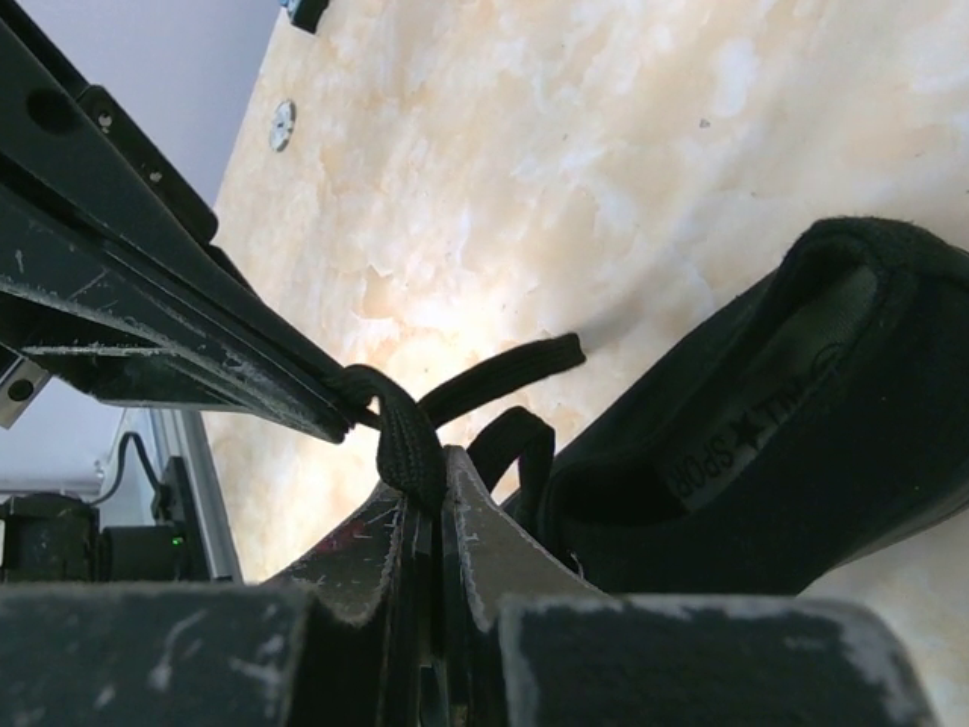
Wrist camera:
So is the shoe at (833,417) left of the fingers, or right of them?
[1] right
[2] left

1

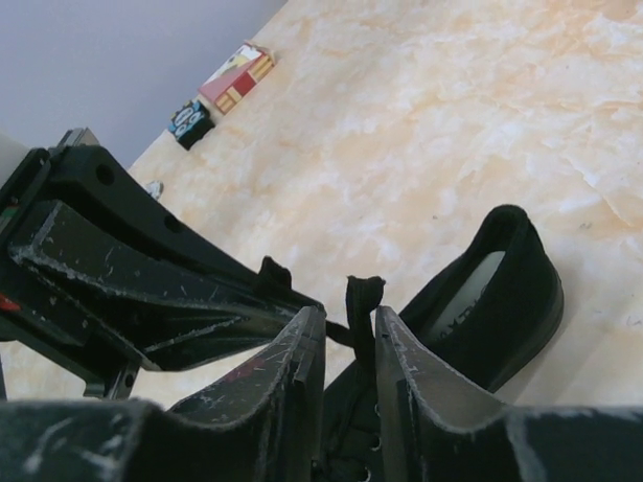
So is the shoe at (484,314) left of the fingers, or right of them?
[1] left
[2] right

2

